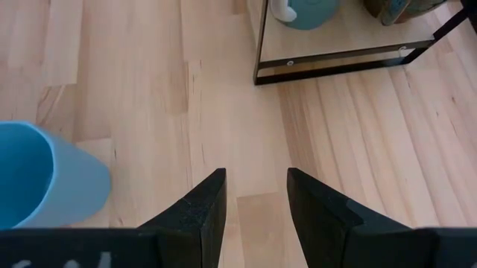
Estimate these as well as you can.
> Which direction and how far sideways to align the fingertips with the blue mug at (41, 182)? Round it.
22 centimetres left
> In image space from the wrist cam, does the gripper go up or down toward the blue mug at (41, 182)?
down
> How far should the end effector advance along its axis to be level with the blue mug at (41, 182)? Round it.
approx. 13 centimetres
